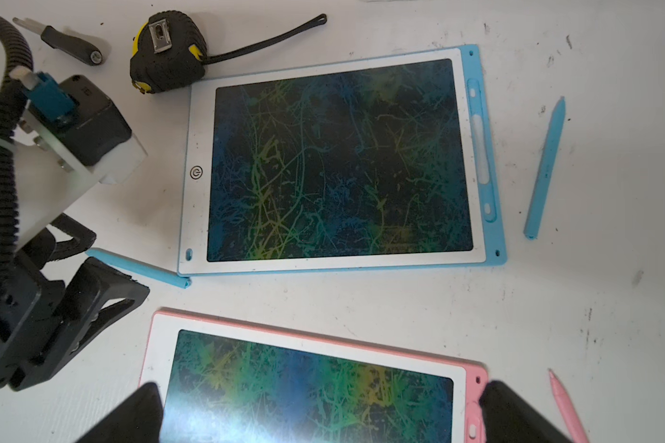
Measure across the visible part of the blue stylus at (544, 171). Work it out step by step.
Physical size ≈ 12.0 cm
Edges: (529, 238), (562, 97)
Apparent size = √((562 - 529)² + (238 - 97)²) = 145 px
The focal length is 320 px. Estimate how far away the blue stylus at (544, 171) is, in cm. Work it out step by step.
Depth = focal length · physical size / apparent size = 320 · 12.0 / 145 = 26.5 cm
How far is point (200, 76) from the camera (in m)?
0.330
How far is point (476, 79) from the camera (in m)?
0.288
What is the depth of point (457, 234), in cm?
26.3
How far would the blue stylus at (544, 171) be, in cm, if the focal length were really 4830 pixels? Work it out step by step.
Depth = focal length · physical size / apparent size = 4830 · 12.0 / 145 = 399.7 cm
